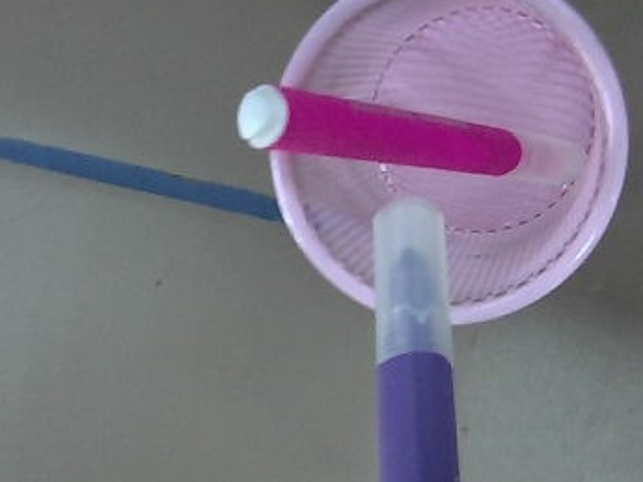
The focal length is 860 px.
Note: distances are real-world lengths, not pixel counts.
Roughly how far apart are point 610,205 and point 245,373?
0.625ft

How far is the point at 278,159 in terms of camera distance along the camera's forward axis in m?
0.231

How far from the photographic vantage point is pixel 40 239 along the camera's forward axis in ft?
1.224

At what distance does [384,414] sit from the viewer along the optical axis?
0.167m

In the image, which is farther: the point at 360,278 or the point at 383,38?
the point at 383,38

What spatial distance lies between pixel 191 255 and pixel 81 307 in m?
0.059

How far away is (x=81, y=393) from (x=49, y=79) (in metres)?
0.135

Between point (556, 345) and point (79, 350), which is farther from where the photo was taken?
point (79, 350)

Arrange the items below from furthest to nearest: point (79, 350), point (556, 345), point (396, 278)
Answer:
point (79, 350)
point (556, 345)
point (396, 278)

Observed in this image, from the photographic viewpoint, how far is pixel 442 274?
18.4 cm

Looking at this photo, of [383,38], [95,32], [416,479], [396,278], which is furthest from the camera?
[95,32]

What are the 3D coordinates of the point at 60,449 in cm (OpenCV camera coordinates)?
(-11.8, 9.5, 39.3)

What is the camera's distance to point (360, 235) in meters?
0.252

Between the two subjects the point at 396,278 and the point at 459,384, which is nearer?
the point at 396,278

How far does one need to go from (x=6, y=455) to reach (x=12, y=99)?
16.3cm

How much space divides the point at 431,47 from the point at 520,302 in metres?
0.115

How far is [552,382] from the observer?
0.321 meters

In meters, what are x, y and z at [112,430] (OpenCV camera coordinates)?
(-0.092, 0.084, 0.383)

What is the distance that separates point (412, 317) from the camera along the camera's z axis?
17.6 centimetres

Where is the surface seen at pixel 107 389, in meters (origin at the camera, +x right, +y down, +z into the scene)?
(-0.094, 0.065, 0.379)

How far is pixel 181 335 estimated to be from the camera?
1.191 feet

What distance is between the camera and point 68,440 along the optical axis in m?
0.391
